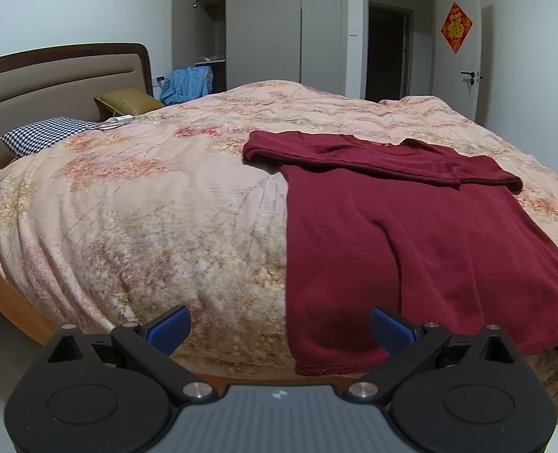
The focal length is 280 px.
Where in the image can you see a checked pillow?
(45, 136)

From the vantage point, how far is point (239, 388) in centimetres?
5.9

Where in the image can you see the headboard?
(56,75)

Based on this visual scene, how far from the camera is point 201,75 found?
8.128 feet

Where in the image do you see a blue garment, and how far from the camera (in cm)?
(186, 84), 246.8 cm

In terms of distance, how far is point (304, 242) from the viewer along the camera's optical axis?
265 millimetres

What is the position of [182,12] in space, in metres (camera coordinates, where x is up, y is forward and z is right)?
(2.455, 2.389, -1.093)

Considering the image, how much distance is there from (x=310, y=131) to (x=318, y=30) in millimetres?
2623

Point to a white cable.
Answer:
(119, 120)

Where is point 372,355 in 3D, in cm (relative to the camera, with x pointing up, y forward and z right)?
(-10.5, 20.5, 7.7)

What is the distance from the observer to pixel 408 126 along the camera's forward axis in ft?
2.692

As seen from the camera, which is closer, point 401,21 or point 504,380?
point 504,380

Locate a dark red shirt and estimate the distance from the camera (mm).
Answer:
(410, 235), 249 mm

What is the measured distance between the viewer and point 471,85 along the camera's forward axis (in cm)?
183.9

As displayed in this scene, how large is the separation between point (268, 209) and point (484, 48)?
3.190 m

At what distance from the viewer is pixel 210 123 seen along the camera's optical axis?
76.3 centimetres

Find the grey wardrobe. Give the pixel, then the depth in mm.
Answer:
(262, 29), 2535 mm

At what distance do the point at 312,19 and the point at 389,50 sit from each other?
1.861 m

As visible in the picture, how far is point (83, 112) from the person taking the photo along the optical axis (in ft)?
4.274

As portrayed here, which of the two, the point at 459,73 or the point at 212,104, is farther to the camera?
the point at 459,73

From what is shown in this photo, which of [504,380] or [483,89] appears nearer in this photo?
[504,380]

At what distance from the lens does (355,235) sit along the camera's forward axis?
26.2 cm

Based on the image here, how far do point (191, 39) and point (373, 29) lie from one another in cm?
267.1
